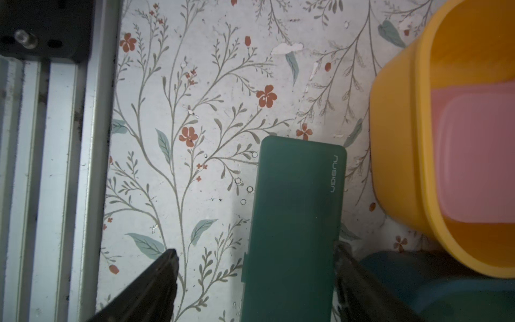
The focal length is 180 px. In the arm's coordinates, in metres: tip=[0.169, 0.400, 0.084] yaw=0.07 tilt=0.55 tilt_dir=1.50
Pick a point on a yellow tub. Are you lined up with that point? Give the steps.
Yellow tub: at (462, 51)
Spot straight below the gripper: (251, 235)
Offset right in the picture ≈ 0.188 m
Offset up in the picture ≈ 0.145 m
Picture right, in the arm's axes = (cos(yaw), sin(yaw)) = (cos(0.07), sin(0.07)) = (0.998, 0.070)
Picture up, in the arm's axes = (-sin(yaw), cos(yaw)) = (-0.070, 0.998)
Move = offset right * picture right + offset up * picture up = 0.188 * (0.998, 0.070) + 0.145 * (-0.070, 0.998) = (0.177, 0.158) m
New position = tip + move = (0.169, 0.400) + (0.177, 0.158) = (0.346, 0.558) m
Distance to move = sqrt(0.177^2 + 0.158^2) = 0.237 m
Lined up (within 0.02 m)? 0.237 >= 0.02, so no
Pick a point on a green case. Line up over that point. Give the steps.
Green case: at (287, 274)
Spot straight below the gripper: (251, 235)
Offset right in the picture ≈ 0.027 m
Offset up in the picture ≈ -0.027 m
Picture right, in the arm's axes = (cos(yaw), sin(yaw)) = (cos(0.07), sin(0.07)) = (0.998, 0.070)
Picture up, in the arm's axes = (-sin(yaw), cos(yaw)) = (-0.070, 0.998)
Move = offset right * picture right + offset up * picture up = 0.027 * (0.998, 0.070) + (-0.027) * (-0.070, 0.998) = (0.029, -0.025) m
New position = tip + move = (0.169, 0.400) + (0.029, -0.025) = (0.198, 0.375) m
Distance to move = sqrt(0.029^2 + (-0.025)^2) = 0.038 m
Lined up to begin with (within 0.02 m)? 0.038 >= 0.02, so no
